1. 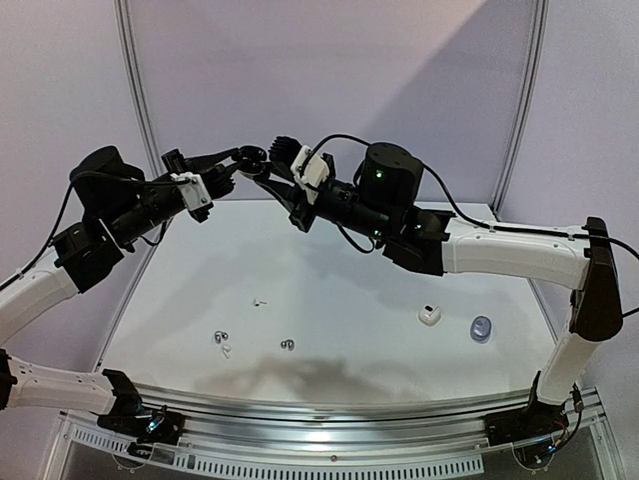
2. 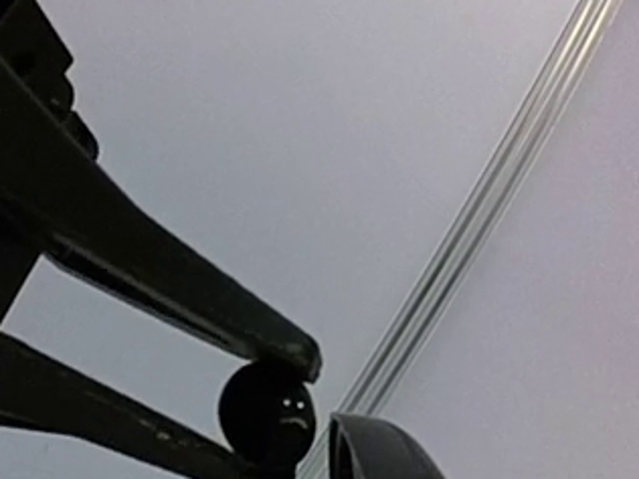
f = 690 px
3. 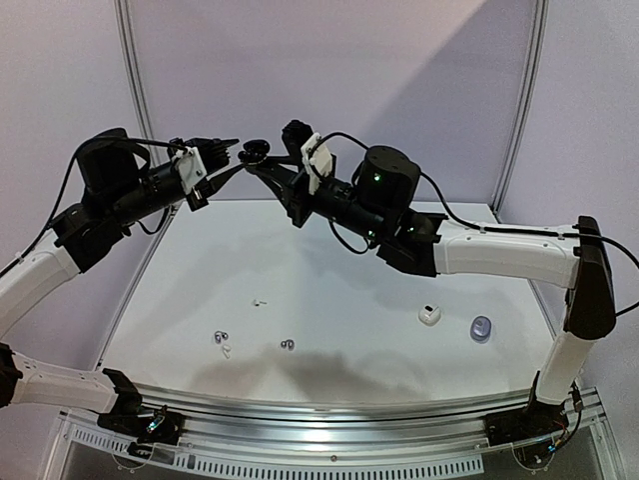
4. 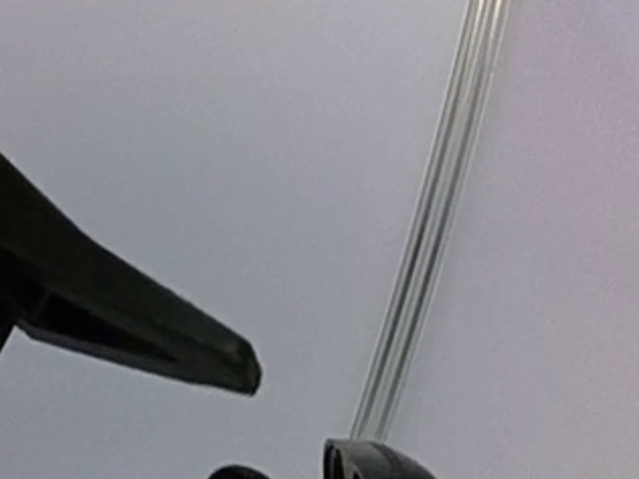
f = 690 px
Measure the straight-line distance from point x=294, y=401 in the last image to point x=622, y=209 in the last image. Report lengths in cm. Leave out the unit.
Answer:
39.1
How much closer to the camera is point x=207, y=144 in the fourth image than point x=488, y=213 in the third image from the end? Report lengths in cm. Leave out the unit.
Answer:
15.7
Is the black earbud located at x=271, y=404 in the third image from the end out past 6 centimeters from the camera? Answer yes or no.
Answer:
yes
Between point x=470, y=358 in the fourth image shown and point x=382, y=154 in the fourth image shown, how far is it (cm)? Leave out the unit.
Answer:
23.4
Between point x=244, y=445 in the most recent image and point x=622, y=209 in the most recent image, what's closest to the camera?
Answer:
point x=622, y=209 in the most recent image
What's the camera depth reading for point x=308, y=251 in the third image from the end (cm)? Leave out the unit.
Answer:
69.3
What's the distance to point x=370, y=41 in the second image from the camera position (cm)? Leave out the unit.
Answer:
64.7
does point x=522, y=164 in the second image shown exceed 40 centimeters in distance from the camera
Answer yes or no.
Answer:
yes
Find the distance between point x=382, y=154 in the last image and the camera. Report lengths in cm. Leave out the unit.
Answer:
73.4
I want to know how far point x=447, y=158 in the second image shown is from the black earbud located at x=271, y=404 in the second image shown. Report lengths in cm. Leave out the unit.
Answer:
67.1
